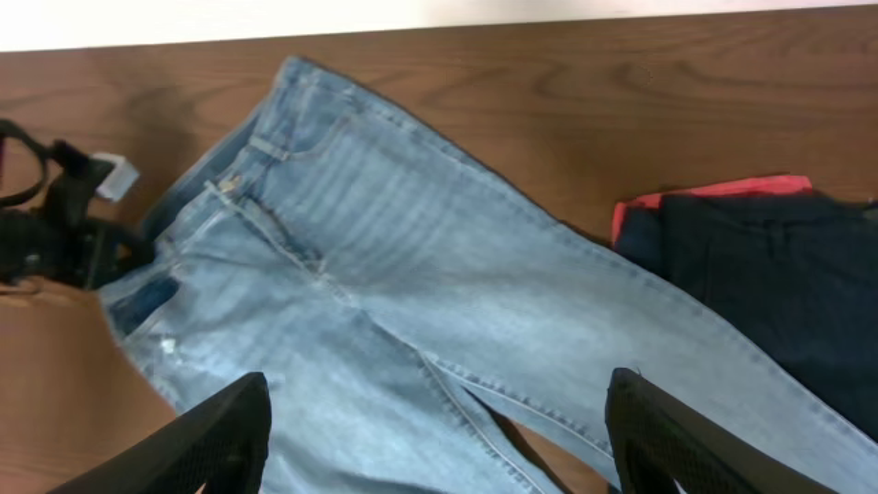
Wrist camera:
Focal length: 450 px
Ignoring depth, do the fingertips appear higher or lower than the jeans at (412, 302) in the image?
In the image, the fingertips appear lower than the jeans at (412, 302).
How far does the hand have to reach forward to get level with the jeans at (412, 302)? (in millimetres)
The approach depth from the fingertips to the jeans at (412, 302) is about 311 mm.
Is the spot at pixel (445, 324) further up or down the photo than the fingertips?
The spot at pixel (445, 324) is further up in the photo.
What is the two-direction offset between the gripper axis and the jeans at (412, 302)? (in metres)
The sideways and vertical offset from the gripper's axis to the jeans at (412, 302) is 0.025 m left and 0.167 m down.
